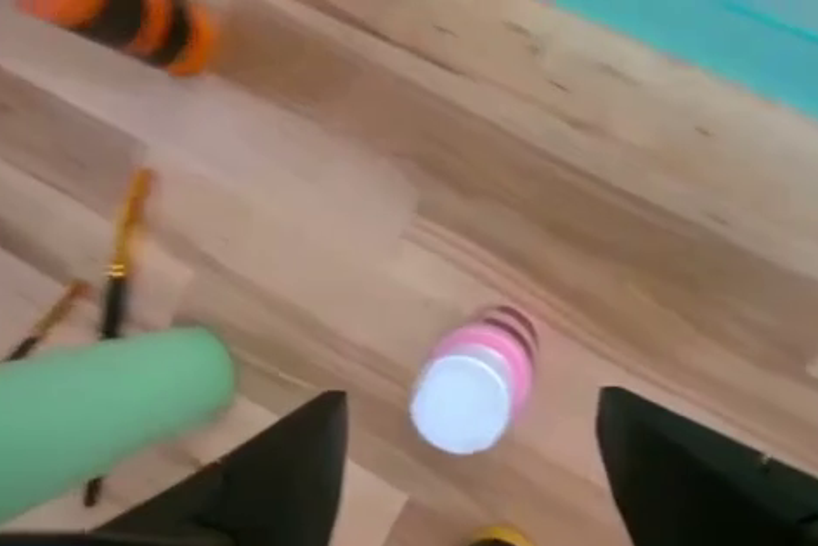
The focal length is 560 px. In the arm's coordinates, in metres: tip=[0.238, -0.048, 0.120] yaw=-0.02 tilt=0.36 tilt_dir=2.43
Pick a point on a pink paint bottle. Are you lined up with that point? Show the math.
Pink paint bottle: at (473, 387)
Spot straight below the gripper: (508, 369)
Gap right in the image ≈ -0.008 m
Gap up in the image ≈ -0.004 m
Image right, in the arm's axes = (cos(yaw), sin(yaw)) = (cos(-0.02), sin(-0.02)) = (1.000, -0.020)
Image up, in the arm's axes = (-sin(yaw), cos(yaw)) = (0.020, 1.000)
Move = gap right × image right + gap up × image up = -0.008 × (1.000, -0.020) + (-0.004) × (0.020, 1.000) = (-0.008, -0.004) m
New position = tip + move = (0.238, -0.048) + (-0.008, -0.004) = (0.230, -0.052) m
Distance to move = √((-0.008)² + (-0.004)²) = 0.009 m
Lined up (within 0.02 m)? 0.009 < 0.02, so yes
